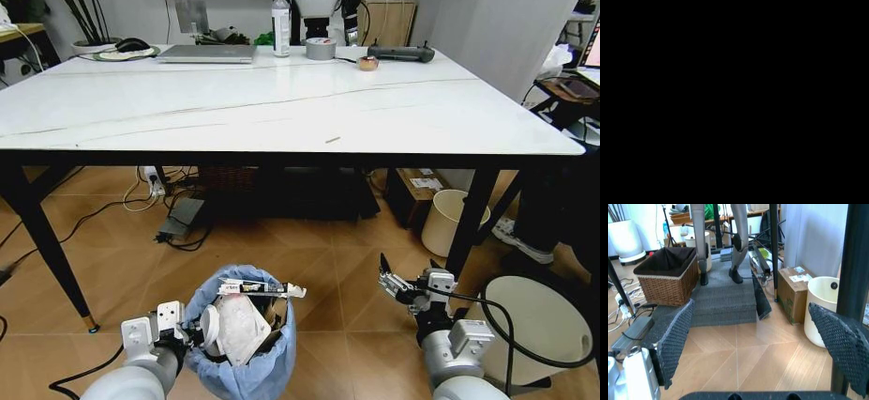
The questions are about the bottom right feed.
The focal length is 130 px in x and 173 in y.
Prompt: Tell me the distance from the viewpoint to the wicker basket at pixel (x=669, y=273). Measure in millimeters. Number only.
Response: 913

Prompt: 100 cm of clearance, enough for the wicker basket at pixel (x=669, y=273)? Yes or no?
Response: Yes

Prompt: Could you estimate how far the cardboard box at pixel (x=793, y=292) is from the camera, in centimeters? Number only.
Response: 85.0

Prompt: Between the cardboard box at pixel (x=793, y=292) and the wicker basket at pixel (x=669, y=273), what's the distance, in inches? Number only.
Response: 33.0

